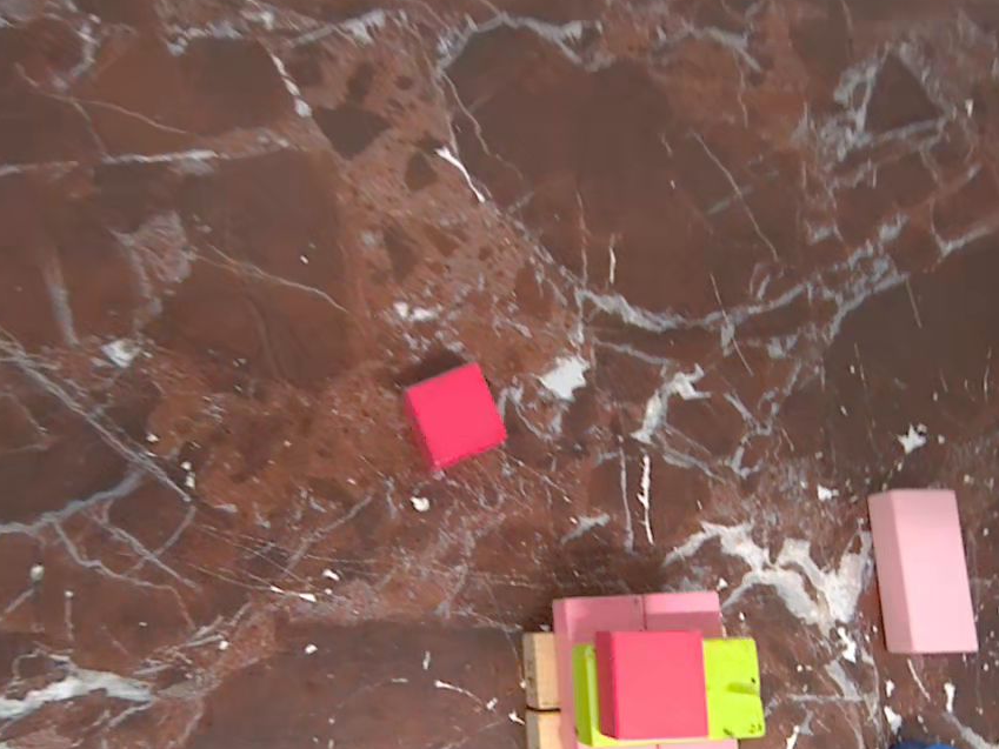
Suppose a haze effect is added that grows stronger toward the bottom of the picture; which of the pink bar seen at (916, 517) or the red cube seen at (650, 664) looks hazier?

the red cube

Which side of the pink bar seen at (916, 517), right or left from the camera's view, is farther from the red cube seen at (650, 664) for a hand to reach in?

right

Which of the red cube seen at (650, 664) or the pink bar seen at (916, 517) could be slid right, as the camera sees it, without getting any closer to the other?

the pink bar

